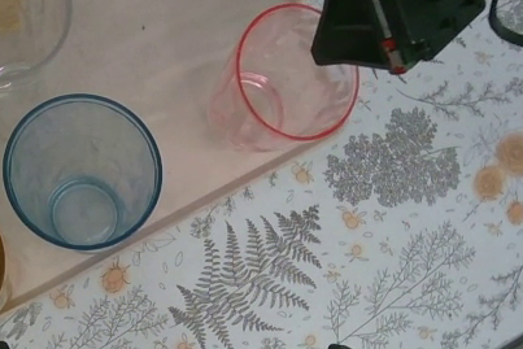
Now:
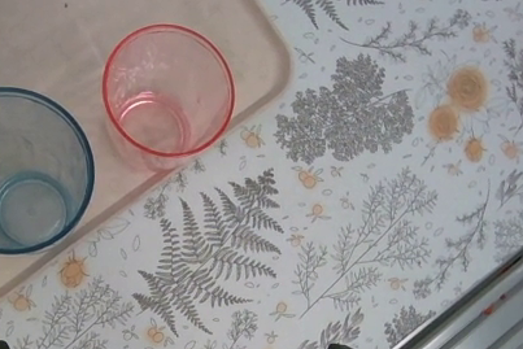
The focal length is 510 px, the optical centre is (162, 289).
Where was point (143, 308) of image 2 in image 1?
[177, 322]
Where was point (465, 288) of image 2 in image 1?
[492, 347]
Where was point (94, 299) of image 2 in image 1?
[131, 306]
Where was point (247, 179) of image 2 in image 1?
[292, 212]
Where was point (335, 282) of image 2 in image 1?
[365, 322]
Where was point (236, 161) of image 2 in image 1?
[284, 194]
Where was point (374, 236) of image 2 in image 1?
[409, 284]
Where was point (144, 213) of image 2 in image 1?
[190, 231]
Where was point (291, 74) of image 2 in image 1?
[347, 118]
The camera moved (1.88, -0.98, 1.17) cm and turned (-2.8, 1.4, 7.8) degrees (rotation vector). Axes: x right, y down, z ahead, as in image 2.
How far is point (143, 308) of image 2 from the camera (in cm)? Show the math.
Same point in image 1: (177, 322)
Lens distortion: small
Corrected for the turn = (177, 322) rotated by (2.8, -1.4, -7.8) degrees = (167, 296)
Shift in x = 167 - 143 = 24 px
Pixels from centre = 167 - 162 = 5 px
Depth = (focal length * move right - pixels from centre * move ahead) / shift = (510 * 1.88 - 5 * 1.17) / 24 = (958.8 - 5.85) / 24 = 952.95 / 24 = 39.7 cm
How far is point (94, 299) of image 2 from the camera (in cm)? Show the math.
Same point in image 1: (131, 306)
Lens distortion: small
Corrected for the turn = (131, 306) rotated by (2.8, -1.4, -7.8) degrees = (119, 286)
Shift in x = 119 - 94 = 25 px
Pixels from centre = 119 - 162 = -43 px
Depth = (focal length * move right - pixels from centre * move ahead) / shift = (510 * 1.88 - (-43) * 1.17) / 25 = (958.8 - (-50.31)) / 25 = 1009.11 / 25 = 40.4 cm
